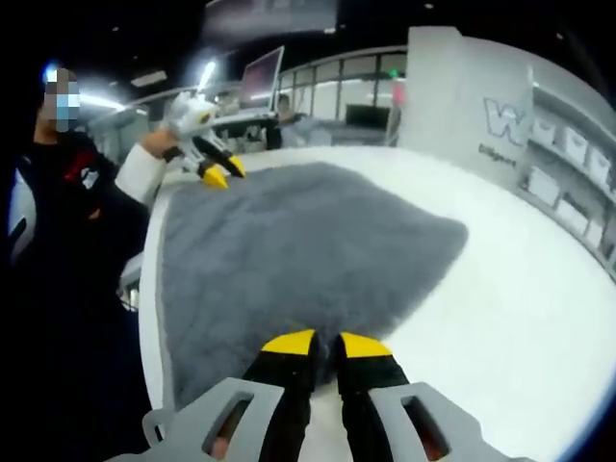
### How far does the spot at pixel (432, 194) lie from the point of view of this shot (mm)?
370mm

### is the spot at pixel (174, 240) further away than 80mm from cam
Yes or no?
Yes

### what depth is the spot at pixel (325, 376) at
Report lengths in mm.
96mm

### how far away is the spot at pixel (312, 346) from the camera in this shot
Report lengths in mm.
91mm

